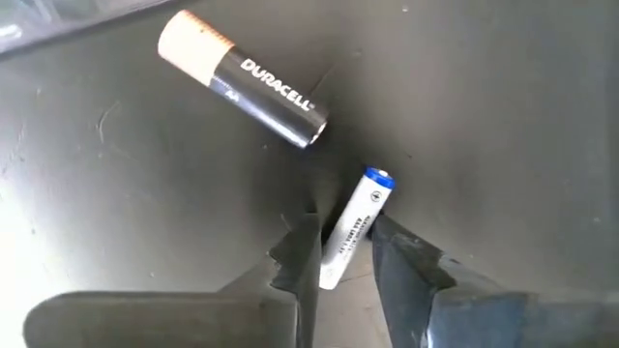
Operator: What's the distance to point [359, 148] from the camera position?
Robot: 0.098 m
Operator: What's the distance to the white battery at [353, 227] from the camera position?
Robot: 0.101 m
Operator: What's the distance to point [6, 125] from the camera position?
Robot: 0.094 m
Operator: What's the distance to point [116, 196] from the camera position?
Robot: 0.100 m
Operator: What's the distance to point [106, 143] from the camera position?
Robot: 0.096 m
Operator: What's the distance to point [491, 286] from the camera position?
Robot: 0.060 m
